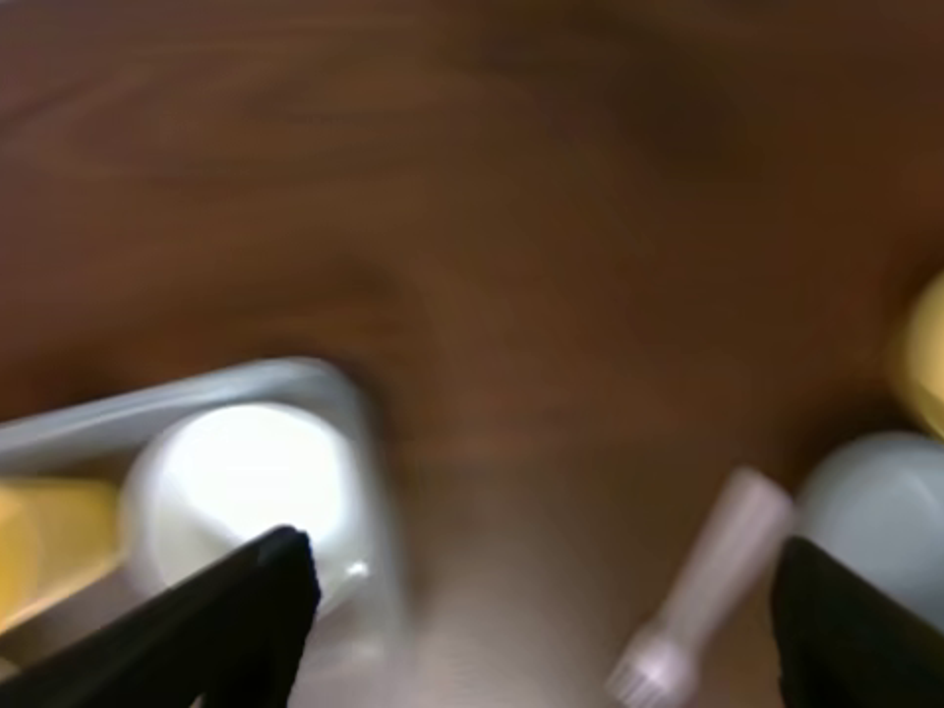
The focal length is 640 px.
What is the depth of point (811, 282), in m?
0.393
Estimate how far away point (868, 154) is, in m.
0.400
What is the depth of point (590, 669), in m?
0.376
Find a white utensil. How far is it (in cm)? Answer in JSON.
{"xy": [726, 541], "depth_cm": 38.0}
